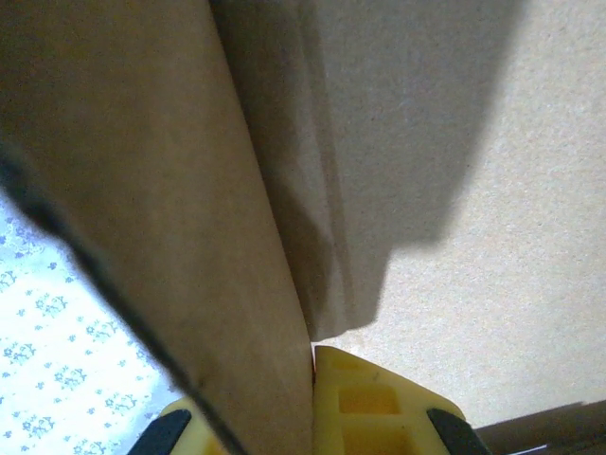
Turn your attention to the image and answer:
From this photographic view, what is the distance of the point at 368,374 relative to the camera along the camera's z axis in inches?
2.96

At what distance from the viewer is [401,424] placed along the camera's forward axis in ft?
0.194
